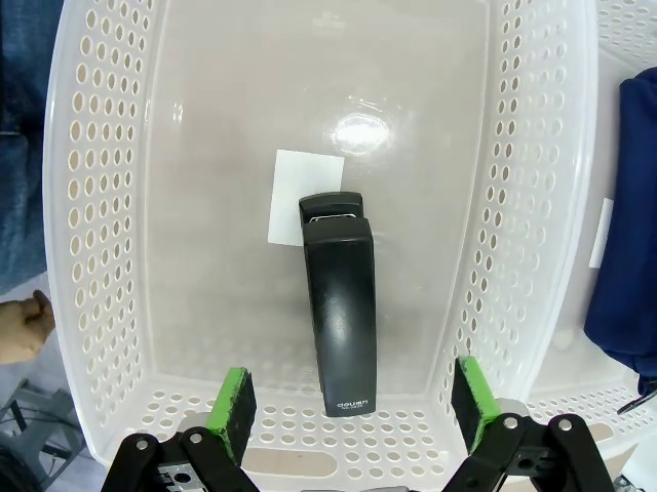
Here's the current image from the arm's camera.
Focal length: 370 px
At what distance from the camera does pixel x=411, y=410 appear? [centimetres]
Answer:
The depth is 23.0 centimetres.
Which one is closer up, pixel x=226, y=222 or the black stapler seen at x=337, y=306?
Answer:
Closer: the black stapler seen at x=337, y=306
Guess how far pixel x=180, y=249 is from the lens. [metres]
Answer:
Estimated at 0.196 metres.
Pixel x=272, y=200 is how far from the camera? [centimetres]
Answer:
19.3 centimetres from the camera.
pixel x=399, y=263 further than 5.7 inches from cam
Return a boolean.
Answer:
True
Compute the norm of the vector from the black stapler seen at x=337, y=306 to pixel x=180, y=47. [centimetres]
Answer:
I get 15.9 centimetres.
